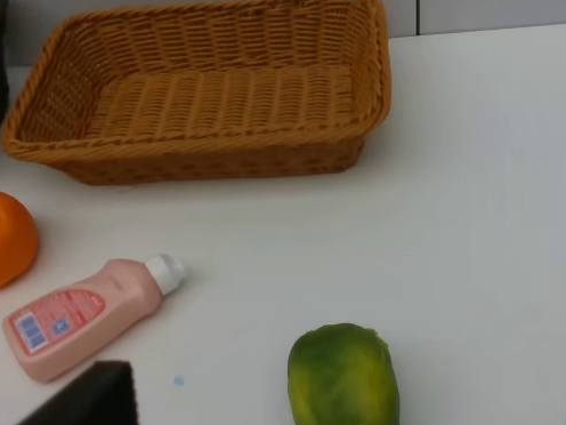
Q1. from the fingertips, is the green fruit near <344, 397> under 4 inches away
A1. No.

